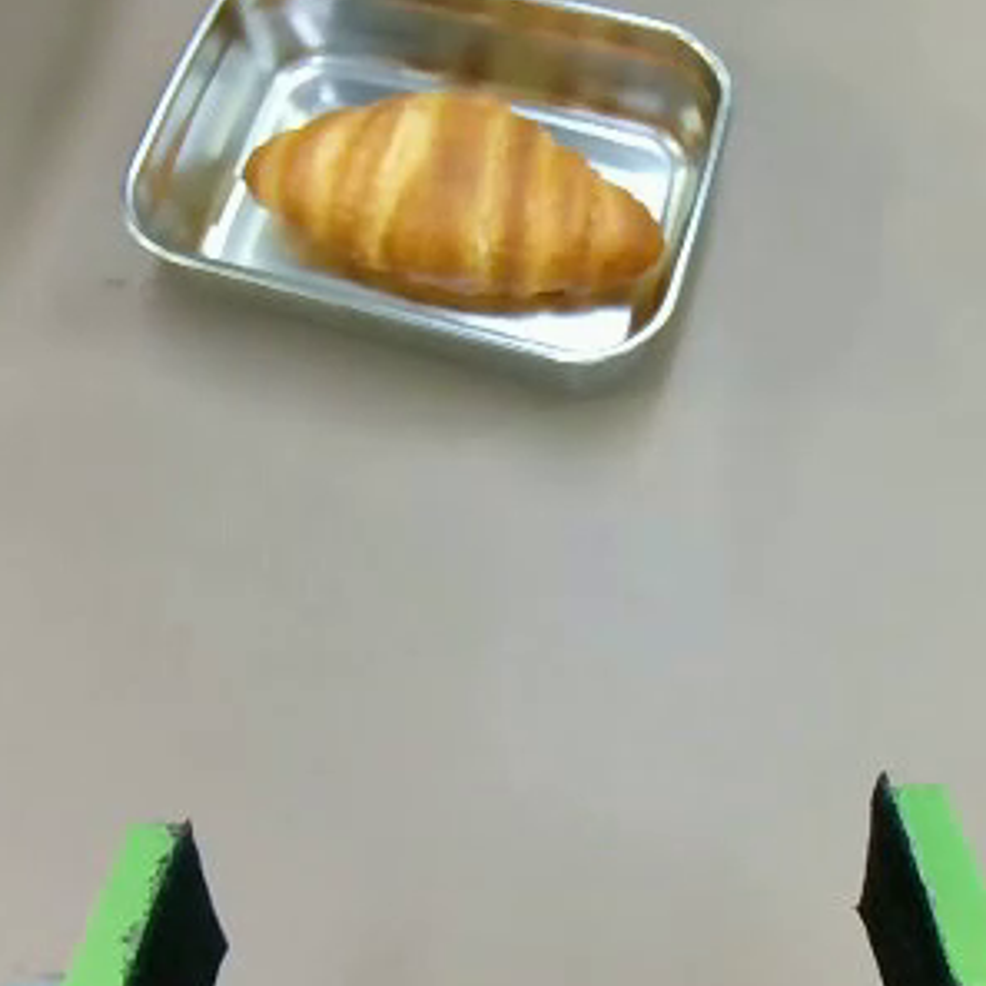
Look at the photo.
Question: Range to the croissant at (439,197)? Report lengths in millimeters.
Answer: 391 mm

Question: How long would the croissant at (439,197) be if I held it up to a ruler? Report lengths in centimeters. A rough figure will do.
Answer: 13 cm

